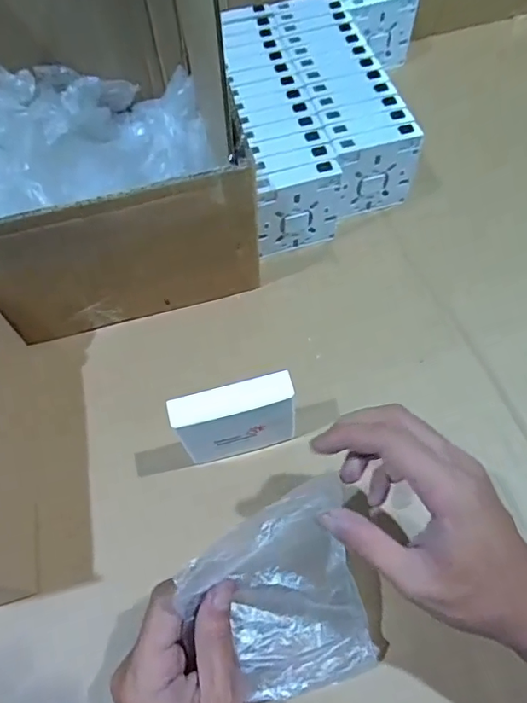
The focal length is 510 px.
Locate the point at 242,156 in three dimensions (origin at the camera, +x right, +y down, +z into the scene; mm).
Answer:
(-15, -141, 368)

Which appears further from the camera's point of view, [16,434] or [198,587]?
[16,434]

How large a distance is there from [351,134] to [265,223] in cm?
11.5

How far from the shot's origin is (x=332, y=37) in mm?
547

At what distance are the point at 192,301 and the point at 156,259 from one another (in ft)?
0.211

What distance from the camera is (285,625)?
312 millimetres

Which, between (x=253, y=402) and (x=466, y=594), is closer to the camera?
(x=466, y=594)

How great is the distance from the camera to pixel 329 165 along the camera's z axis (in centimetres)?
45.4

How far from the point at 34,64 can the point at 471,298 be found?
51.7cm

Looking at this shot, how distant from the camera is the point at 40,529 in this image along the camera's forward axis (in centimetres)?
39.0

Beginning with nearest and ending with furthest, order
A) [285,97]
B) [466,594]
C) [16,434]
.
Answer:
[466,594] < [16,434] < [285,97]

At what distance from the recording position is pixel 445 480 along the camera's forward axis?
26.4 cm

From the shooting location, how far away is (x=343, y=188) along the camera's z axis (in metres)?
0.504

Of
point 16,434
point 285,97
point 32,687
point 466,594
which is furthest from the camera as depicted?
point 285,97

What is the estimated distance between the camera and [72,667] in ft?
1.152

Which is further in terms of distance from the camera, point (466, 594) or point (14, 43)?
point (14, 43)

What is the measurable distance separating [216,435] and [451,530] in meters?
0.175

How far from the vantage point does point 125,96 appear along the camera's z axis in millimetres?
589

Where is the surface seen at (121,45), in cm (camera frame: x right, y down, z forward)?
(-15.8, -34.0, 56.9)

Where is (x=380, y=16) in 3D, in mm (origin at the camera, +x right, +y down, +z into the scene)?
(136, -389, 593)

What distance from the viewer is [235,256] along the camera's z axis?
0.452 m

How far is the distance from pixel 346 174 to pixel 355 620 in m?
0.383

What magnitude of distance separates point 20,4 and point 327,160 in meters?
0.362
